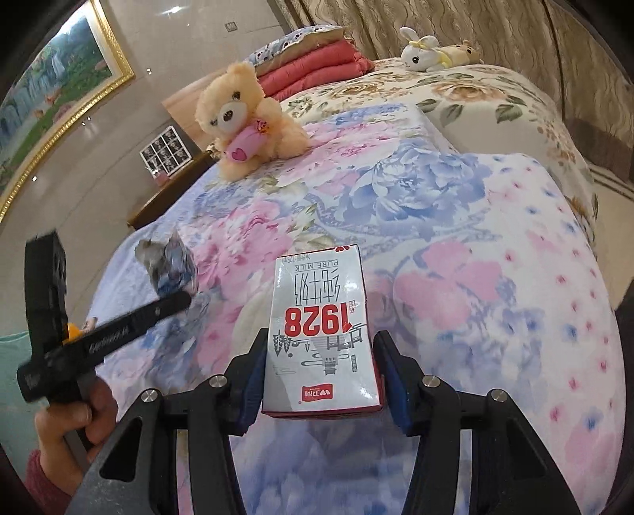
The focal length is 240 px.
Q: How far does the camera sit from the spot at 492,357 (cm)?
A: 9.9
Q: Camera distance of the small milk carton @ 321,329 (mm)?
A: 104
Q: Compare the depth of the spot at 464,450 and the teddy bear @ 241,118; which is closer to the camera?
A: spot at 464,450
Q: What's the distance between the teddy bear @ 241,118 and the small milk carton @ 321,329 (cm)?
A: 35.7
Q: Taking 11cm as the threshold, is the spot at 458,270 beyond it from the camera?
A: Yes
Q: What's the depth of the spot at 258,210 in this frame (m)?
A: 0.293
